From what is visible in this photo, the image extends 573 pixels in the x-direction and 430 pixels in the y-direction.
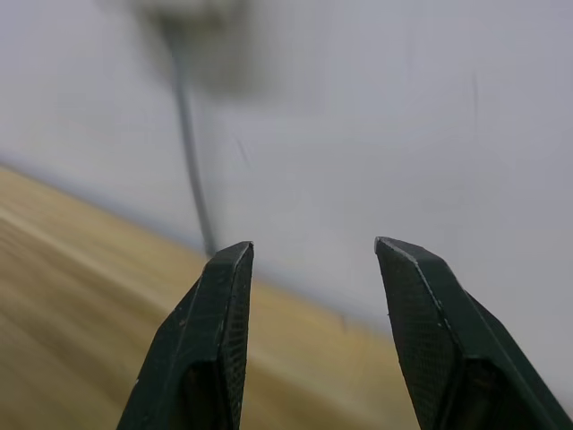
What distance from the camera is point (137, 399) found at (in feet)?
0.185

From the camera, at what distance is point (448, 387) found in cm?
6.3

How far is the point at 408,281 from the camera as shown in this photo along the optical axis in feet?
0.258

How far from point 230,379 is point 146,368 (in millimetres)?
16

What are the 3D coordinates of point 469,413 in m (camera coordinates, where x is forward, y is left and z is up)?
(0.062, -0.033, -0.036)

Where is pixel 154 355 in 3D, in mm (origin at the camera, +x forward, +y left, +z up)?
(63, 24, -26)

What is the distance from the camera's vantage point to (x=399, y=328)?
0.085 metres

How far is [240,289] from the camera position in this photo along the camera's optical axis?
7.9 centimetres

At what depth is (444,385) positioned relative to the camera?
0.064 metres

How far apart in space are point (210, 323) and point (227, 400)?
0.049 ft

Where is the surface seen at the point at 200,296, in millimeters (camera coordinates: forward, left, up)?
(72, 18, -17)

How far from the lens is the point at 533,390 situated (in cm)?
5.6

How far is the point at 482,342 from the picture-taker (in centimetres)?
6.0

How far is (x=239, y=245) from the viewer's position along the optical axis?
0.098 metres

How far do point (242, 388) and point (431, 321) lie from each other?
0.042 meters
